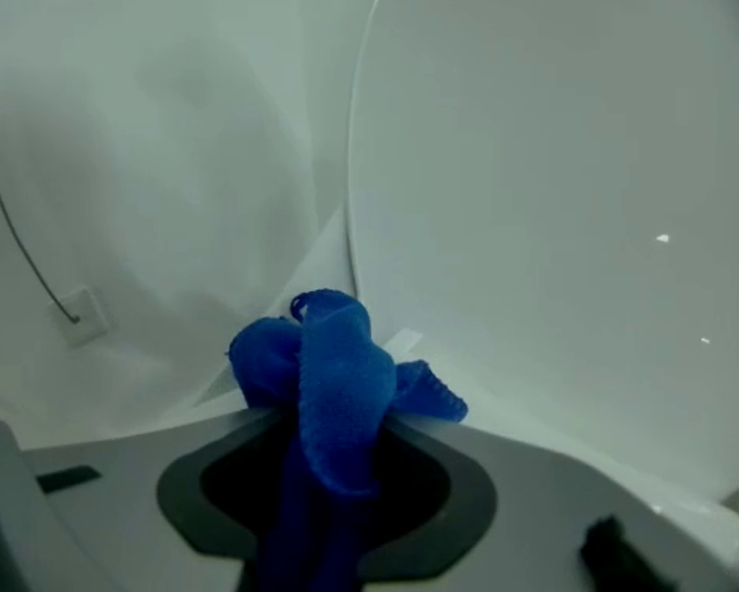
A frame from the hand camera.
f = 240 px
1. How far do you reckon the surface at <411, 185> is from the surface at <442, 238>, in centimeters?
3.6 centimeters.
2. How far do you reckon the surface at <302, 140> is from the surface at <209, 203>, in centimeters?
28.6 centimeters.
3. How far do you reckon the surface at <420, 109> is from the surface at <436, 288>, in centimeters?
10.4 centimeters.
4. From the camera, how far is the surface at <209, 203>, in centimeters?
39.4 centimeters.
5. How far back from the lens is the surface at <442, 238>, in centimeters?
12.8 centimeters.
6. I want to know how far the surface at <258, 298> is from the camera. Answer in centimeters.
56.9 centimeters.
